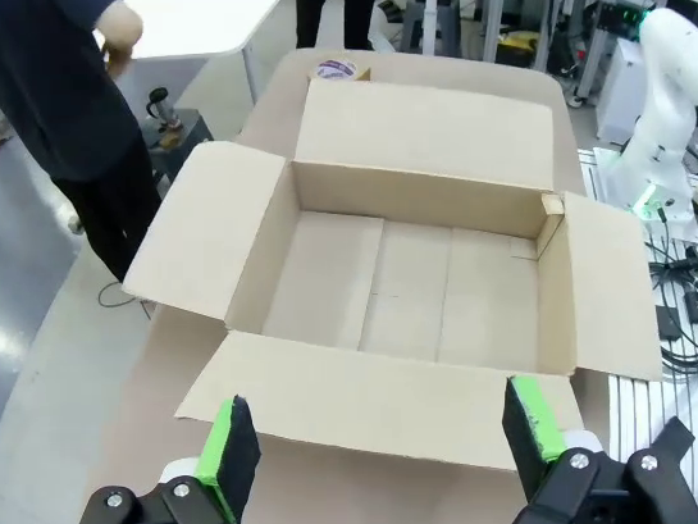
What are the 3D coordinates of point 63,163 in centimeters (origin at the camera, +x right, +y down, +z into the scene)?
(-61.6, -21.4, 85.5)

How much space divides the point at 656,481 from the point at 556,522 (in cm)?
2.6

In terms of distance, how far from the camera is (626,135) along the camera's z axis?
206.5 centimetres

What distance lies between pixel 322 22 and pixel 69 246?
2221 mm

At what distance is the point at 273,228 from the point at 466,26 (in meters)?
2.861

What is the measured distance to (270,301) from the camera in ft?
1.909

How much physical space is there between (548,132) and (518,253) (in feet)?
0.566

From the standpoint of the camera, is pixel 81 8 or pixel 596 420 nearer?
pixel 596 420

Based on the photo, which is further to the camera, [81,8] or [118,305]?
[118,305]

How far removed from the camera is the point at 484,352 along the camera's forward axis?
53.4cm

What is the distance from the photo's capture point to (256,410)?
35.2 cm

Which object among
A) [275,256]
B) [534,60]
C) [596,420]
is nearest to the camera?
[596,420]

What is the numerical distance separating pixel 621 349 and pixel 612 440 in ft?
0.910

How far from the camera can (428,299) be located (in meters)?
0.582

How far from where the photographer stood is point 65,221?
6.275 ft

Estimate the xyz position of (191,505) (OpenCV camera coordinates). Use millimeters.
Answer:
(-34, 53, 87)

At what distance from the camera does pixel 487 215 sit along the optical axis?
0.615 metres

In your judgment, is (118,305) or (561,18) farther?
(561,18)

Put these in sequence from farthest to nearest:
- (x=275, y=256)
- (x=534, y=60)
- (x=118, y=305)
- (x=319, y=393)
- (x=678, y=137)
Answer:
(x=534, y=60)
(x=118, y=305)
(x=678, y=137)
(x=275, y=256)
(x=319, y=393)

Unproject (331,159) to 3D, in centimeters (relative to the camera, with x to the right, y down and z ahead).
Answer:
(-2.3, -13.4, 59.6)

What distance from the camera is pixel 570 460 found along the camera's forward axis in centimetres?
9.1

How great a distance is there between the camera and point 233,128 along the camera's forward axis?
2.209m

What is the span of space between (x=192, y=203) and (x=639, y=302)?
53.7 cm
